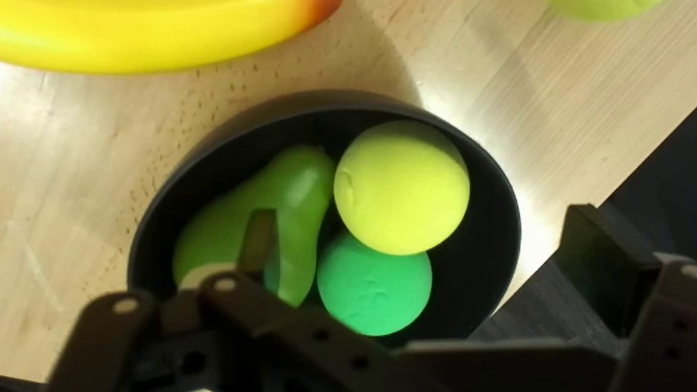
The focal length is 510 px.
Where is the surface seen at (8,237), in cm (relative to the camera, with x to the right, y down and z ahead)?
(-16.6, 2.0, 25.1)

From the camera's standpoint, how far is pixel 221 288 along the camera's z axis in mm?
108

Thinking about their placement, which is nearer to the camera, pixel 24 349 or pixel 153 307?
pixel 153 307

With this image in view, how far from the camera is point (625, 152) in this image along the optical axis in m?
0.302

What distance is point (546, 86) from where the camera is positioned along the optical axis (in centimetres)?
26.7

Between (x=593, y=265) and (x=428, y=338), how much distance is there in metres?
0.148

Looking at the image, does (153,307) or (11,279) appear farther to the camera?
(11,279)

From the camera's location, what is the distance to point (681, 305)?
0.309 ft

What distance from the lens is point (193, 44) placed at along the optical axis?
7.21 inches

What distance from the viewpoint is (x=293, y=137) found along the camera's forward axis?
0.243 m

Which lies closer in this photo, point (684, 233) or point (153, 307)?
point (153, 307)

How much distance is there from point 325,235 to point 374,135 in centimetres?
6.7

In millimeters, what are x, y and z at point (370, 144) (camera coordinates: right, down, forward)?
(9, -21, 211)

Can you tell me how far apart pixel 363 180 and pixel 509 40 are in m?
0.106

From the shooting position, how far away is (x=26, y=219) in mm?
248

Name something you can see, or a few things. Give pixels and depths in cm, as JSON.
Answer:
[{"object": "round black bowl", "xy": [489, 238], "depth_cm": 24.1}]

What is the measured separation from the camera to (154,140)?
0.240 metres

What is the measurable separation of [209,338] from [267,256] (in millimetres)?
27
